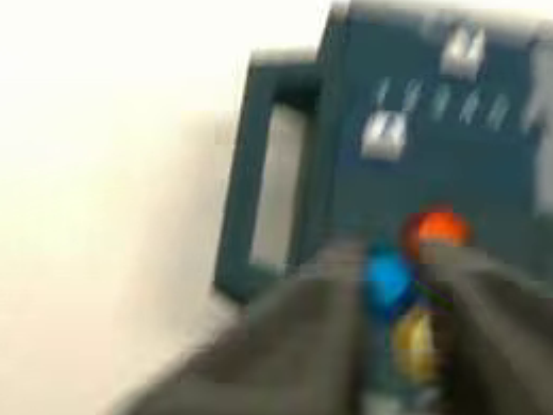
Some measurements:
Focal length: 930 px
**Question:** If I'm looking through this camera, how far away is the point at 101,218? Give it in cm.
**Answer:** 50.2 centimetres

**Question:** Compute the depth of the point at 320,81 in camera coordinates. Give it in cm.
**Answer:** 45.4 centimetres

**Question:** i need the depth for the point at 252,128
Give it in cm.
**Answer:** 43.8 centimetres

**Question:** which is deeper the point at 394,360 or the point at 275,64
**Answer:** the point at 275,64

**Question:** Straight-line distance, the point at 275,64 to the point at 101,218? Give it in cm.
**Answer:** 12.8 centimetres

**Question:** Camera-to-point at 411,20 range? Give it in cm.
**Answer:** 47.3 centimetres

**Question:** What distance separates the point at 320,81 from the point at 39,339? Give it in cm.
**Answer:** 18.8 centimetres

